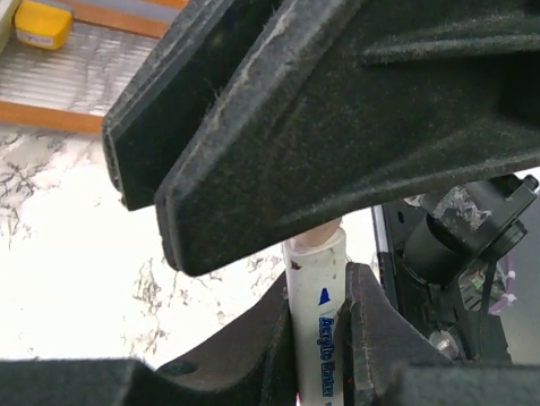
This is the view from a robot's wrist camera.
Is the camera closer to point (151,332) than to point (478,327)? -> Yes.
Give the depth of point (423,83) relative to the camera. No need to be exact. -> It's 8 cm away.
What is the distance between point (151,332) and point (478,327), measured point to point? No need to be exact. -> Best guess: 29 cm.
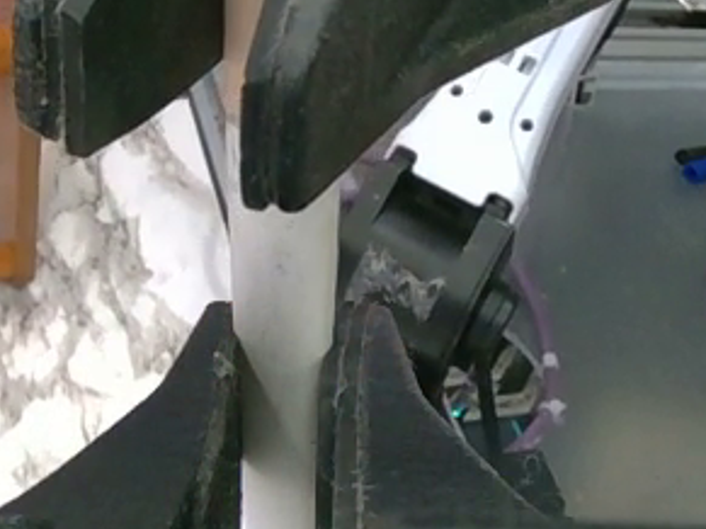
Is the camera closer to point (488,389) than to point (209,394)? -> No.
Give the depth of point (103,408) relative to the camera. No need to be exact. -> It's 52 cm away.
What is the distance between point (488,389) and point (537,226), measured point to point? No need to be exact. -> Best guess: 20 cm.
